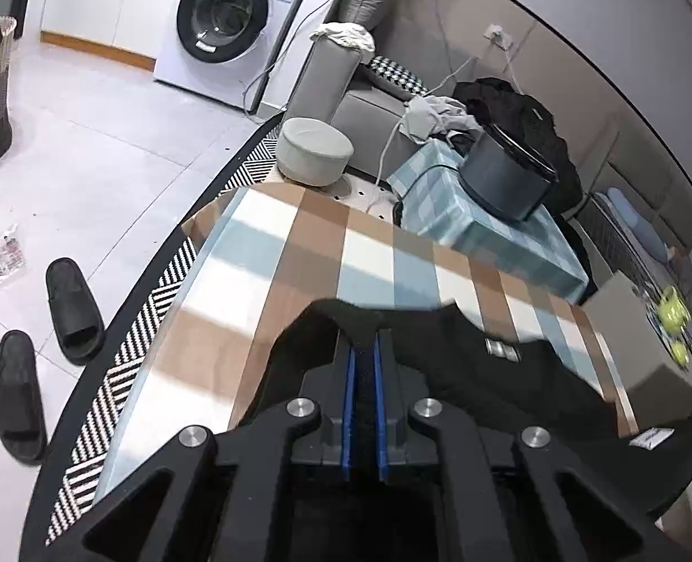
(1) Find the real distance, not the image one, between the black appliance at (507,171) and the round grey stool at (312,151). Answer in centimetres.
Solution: My estimate is 72.9 centimetres.
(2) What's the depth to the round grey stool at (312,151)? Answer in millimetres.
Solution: It's about 1273 millimetres away.
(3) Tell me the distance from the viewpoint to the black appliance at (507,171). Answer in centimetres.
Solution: About 93.0 centimetres.
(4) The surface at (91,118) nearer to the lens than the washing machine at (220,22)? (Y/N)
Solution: Y
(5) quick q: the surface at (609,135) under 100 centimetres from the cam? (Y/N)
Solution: N
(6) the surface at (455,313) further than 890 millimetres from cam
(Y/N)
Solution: N
